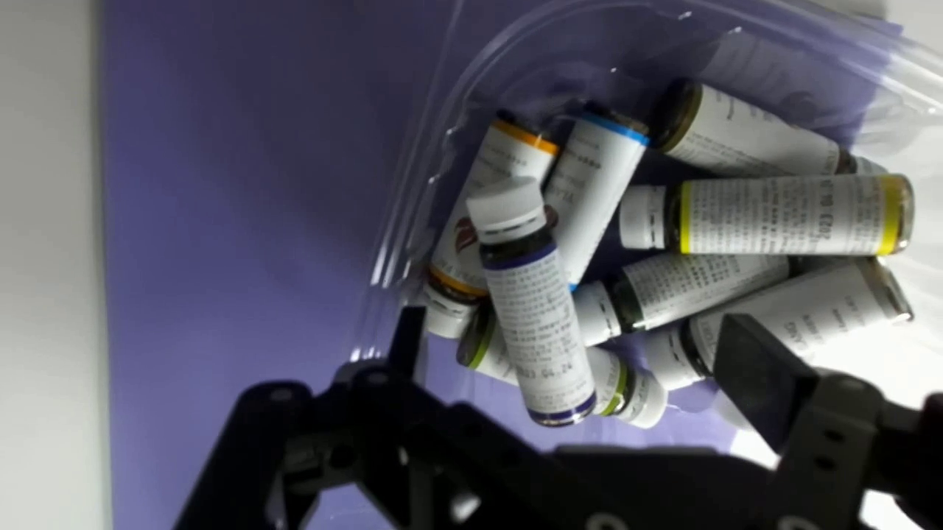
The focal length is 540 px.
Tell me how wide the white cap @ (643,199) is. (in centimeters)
1.4
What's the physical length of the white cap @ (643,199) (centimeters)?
2.1
